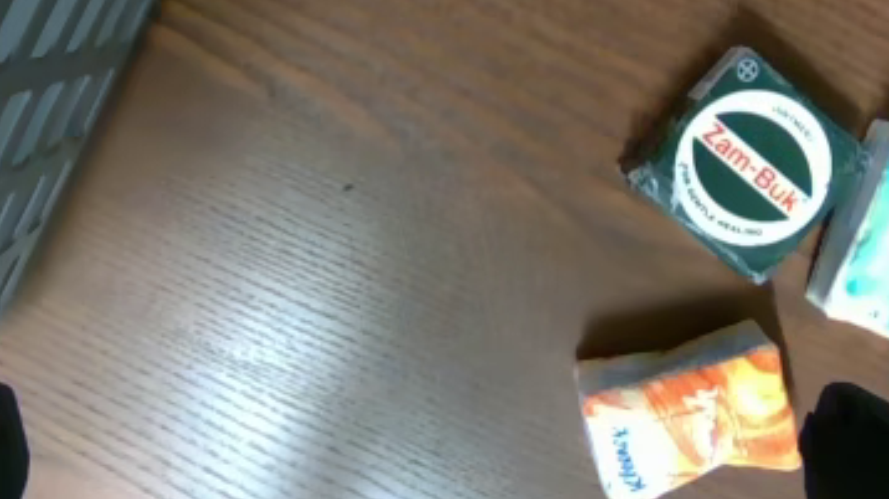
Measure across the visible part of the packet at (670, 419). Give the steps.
True span: about 7.2 cm
Endpoints: (590, 439), (786, 391)
Span in pixels = sqrt((786 - 590)^2 + (439 - 391)^2) = 202 px
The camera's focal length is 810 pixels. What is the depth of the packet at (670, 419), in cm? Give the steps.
Depth = focal length * true span / span in pixels = 810 * 7.2 / 202 = 28.9 cm
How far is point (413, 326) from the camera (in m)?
0.330
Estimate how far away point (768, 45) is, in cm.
30.9
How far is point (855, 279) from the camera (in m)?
0.288
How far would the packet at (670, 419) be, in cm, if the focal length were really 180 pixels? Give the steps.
Depth = focal length * true span / span in pixels = 180 * 7.2 / 202 = 6.4 cm
